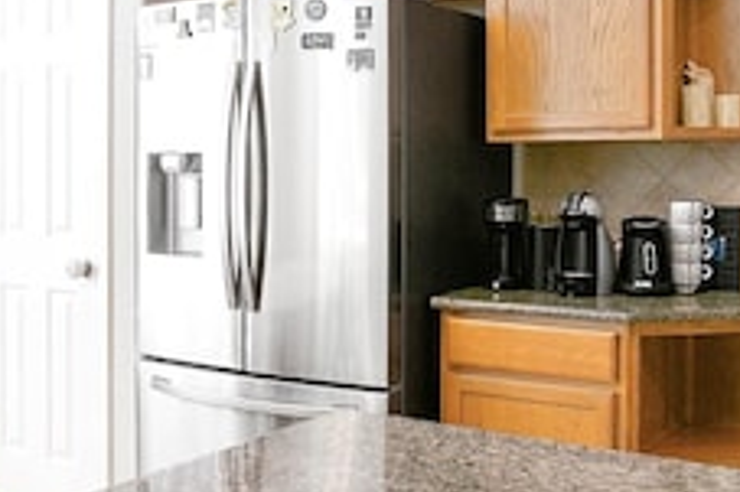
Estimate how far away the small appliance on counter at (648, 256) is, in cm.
301.6
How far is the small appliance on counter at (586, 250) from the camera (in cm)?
306.6
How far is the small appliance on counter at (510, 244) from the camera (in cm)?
320.5
